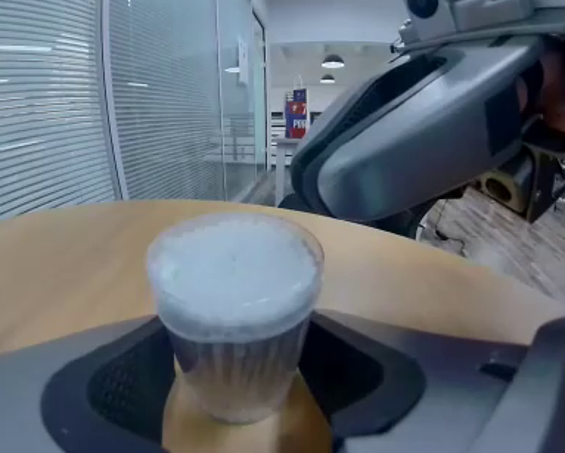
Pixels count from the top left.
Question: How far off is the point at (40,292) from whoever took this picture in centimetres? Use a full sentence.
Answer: The z-distance from the camera to the point at (40,292) is 12.1 cm.

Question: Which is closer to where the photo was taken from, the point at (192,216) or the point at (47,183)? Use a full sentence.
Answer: Of the point at (192,216) and the point at (47,183), the camera is closer to the point at (192,216).

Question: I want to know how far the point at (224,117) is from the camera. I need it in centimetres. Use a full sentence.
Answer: The point at (224,117) has a depth from the camera of 169.9 cm.

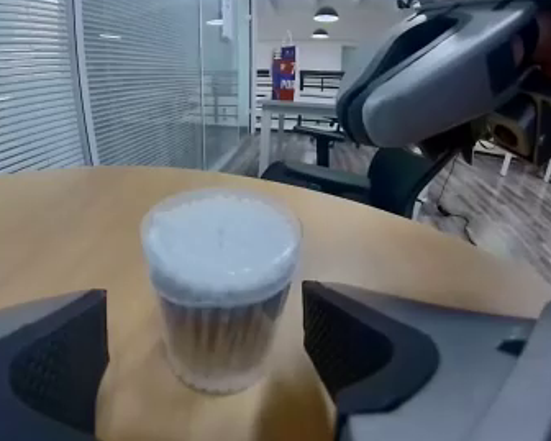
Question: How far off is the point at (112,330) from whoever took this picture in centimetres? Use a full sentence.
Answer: The z-distance from the camera to the point at (112,330) is 12.4 cm.

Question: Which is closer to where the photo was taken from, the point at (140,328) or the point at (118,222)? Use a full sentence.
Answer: Of the point at (140,328) and the point at (118,222), the camera is closer to the point at (140,328).

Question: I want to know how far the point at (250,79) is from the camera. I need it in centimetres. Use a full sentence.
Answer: The point at (250,79) has a depth from the camera of 310.3 cm.

